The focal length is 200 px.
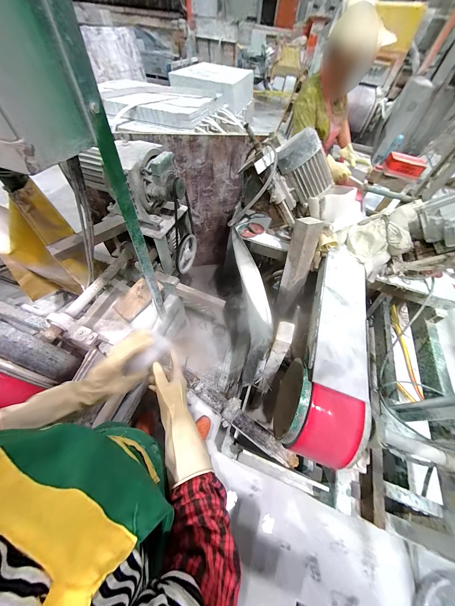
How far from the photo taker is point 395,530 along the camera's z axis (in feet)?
2.21

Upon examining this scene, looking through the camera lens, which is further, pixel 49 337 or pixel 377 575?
pixel 377 575

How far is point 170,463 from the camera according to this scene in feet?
1.12

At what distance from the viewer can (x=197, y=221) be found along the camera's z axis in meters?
1.34

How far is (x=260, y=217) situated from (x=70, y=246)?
87.3 centimetres

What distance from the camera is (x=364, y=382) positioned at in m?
0.57

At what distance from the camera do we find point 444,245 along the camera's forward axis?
0.75m

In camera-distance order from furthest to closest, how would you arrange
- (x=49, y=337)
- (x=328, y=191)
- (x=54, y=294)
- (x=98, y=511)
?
(x=54, y=294)
(x=328, y=191)
(x=49, y=337)
(x=98, y=511)

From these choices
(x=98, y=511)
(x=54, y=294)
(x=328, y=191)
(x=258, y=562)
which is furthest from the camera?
(x=54, y=294)

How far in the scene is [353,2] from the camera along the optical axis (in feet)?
2.98

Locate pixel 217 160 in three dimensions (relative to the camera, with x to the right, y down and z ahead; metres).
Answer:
(-0.050, -0.738, 1.047)

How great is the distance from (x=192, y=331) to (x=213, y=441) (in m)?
0.68

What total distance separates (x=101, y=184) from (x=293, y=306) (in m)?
1.00

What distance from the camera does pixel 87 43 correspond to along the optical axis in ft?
4.67

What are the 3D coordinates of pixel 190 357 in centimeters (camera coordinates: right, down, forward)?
(-24.4, 35.7, 132.1)

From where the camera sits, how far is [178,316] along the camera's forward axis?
124.2cm

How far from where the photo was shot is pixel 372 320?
1537 mm

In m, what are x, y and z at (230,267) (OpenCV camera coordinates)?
(0.029, -0.300, 1.723)

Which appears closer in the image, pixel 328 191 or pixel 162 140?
pixel 328 191

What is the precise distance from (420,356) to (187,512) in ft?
4.09

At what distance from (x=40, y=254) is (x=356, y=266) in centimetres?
128.1

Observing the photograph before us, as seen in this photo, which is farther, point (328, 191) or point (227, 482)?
point (227, 482)

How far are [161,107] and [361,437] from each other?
203.9 cm
